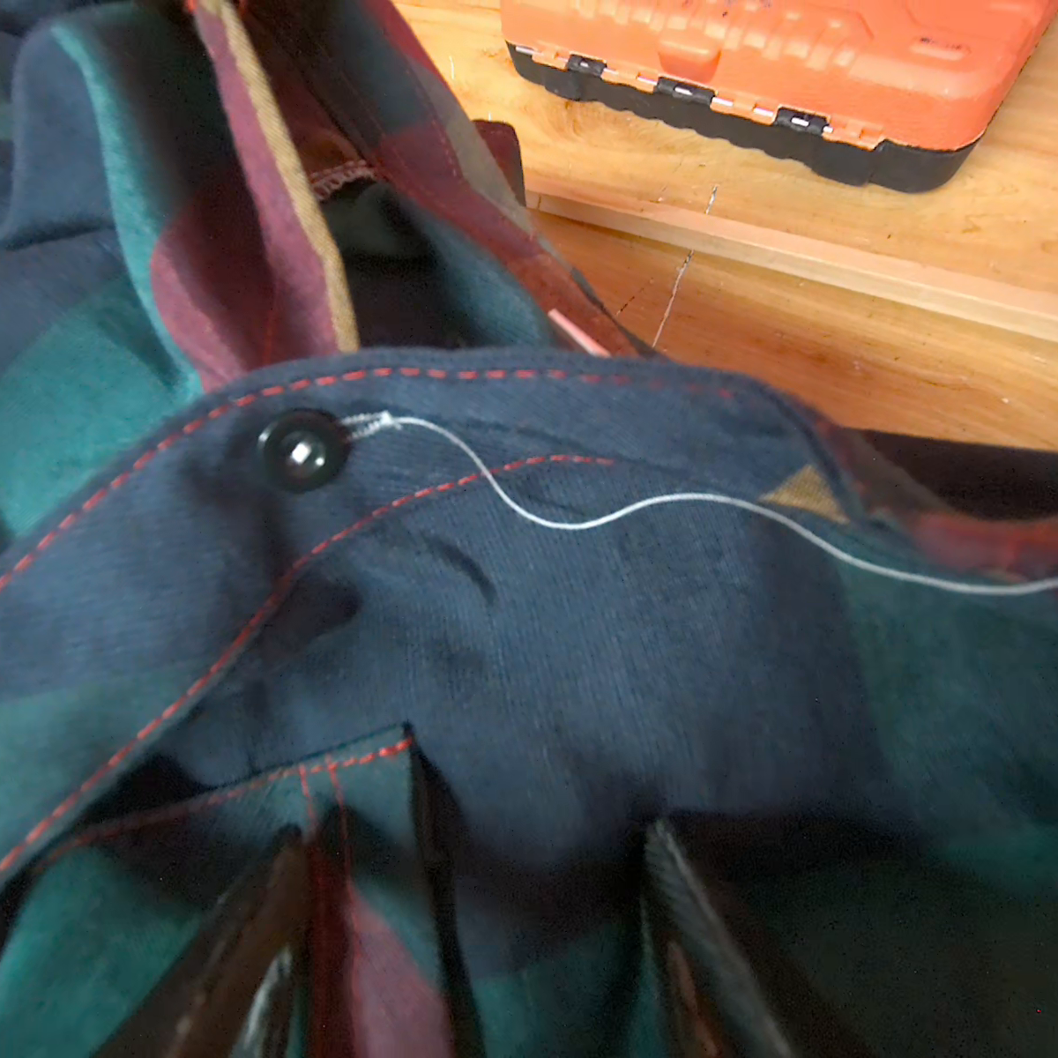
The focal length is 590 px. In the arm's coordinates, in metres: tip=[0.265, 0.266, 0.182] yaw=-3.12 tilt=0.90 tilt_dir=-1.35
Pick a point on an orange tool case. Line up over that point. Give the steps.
Orange tool case: pixel (865, 90)
Where the gripper would land: (583, 818)
Gap right in the picture ≈ 0.151 m
Gap up in the picture ≈ 0.282 m
Picture right, in the arm's axes = (cos(yaw), sin(yaw)) = (cos(-3.12), sin(-3.12)) = (-1.000, -0.022)
Picture up, in the arm's axes = (-sin(yaw), cos(yaw)) = (0.022, -1.000)
Move = gap right × picture right + gap up × picture up = 0.151 × (-1.000, -0.022) + 0.282 × (0.022, -1.000) = (-0.145, -0.285) m
New position = tip + move = (0.265, 0.266) + (-0.145, -0.285) = (0.120, -0.019) m
Length of the move = √((-0.145)² + (-0.285)²) = 0.320 m
Lined up before the move (within 0.02 m)? 0.320 ≥ 0.02, so no
